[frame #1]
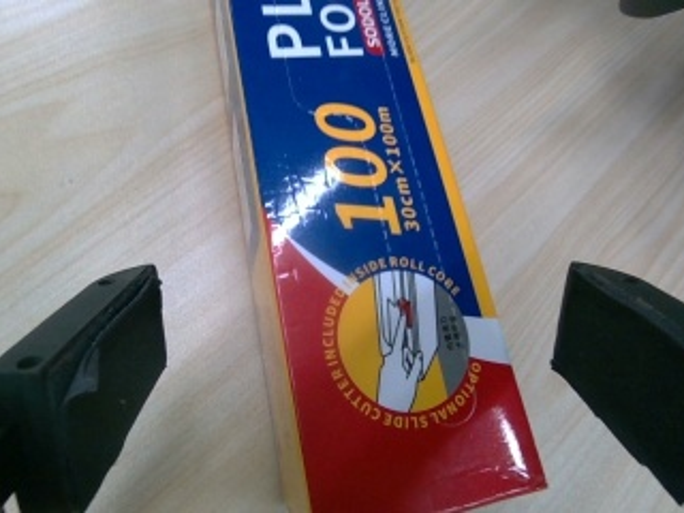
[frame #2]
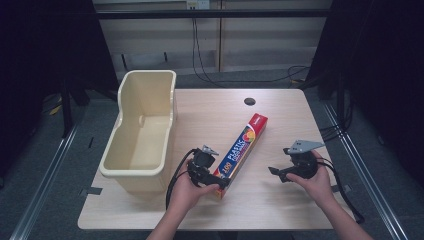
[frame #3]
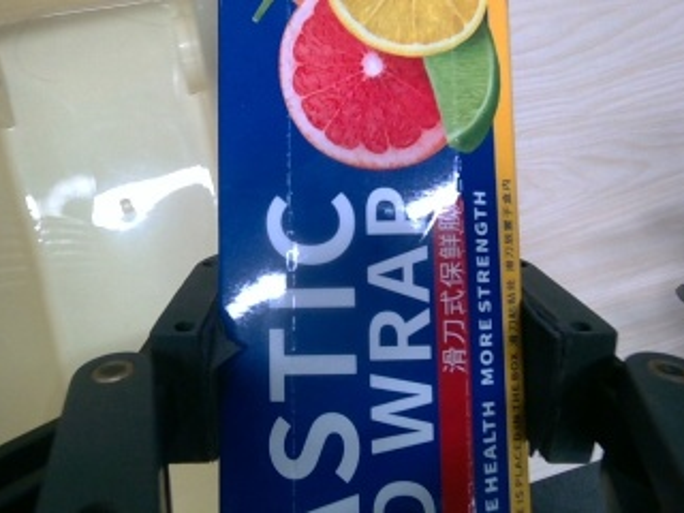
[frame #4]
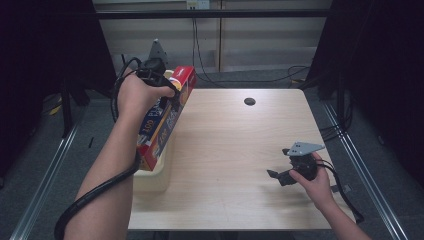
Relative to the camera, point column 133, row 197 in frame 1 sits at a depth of 15.1 cm.
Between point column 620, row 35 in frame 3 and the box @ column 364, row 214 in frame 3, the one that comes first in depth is the box @ column 364, row 214 in frame 3.
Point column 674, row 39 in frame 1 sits 26.9 cm from the camera.
